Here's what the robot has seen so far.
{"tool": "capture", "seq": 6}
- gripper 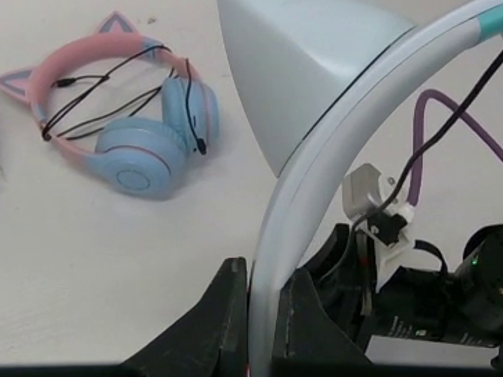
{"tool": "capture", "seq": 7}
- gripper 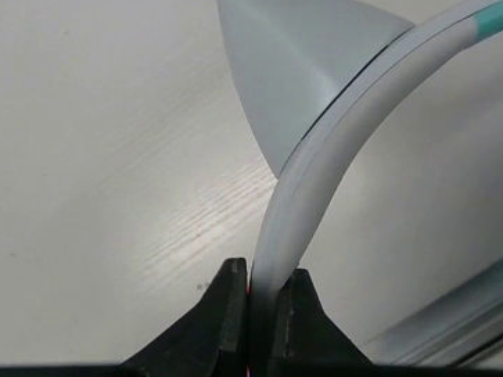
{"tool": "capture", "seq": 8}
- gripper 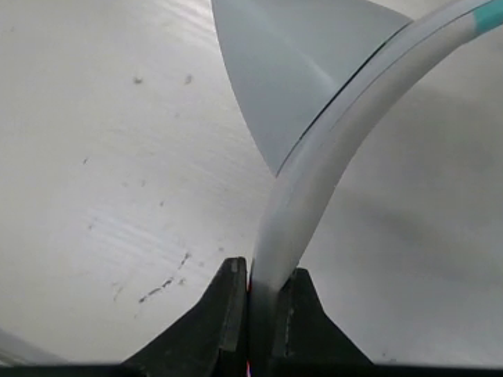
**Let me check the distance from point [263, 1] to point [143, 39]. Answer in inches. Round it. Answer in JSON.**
{"answer_in": 6}

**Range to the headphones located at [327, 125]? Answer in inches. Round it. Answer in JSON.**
{"answer_in": 5}

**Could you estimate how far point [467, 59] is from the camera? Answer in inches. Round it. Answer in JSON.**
{"answer_in": 10}

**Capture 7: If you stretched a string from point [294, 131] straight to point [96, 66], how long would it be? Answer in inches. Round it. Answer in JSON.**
{"answer_in": 10}

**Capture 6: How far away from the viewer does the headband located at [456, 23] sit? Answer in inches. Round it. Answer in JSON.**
{"answer_in": 5}

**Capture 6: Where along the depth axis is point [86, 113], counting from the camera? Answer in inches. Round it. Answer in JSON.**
{"answer_in": 24}

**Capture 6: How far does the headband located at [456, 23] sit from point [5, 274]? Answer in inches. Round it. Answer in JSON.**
{"answer_in": 20}

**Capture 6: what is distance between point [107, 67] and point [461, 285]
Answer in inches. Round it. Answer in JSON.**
{"answer_in": 19}

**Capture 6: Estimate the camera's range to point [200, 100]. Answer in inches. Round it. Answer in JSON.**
{"answer_in": 22}

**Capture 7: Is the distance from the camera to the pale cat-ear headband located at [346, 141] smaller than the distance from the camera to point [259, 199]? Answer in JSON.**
{"answer": true}

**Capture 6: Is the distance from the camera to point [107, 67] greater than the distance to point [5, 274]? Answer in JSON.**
{"answer": true}

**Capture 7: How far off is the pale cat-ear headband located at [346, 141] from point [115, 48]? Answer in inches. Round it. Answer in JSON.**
{"answer_in": 10}

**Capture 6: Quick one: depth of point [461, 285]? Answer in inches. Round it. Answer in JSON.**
{"answer_in": 14}

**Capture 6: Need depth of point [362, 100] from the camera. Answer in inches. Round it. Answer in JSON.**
{"answer_in": 5}

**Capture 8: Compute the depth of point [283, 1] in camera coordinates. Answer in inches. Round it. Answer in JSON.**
{"answer_in": 5}

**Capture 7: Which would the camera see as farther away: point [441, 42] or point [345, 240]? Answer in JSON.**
{"answer": "point [345, 240]"}

